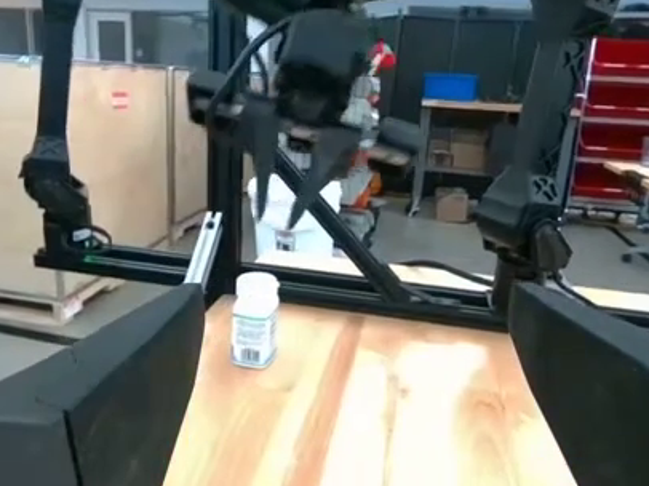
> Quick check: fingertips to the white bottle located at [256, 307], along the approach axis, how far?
0.326m in the pointing direction.
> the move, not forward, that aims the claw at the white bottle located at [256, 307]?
Translate 0.057m left and 0.198m down.
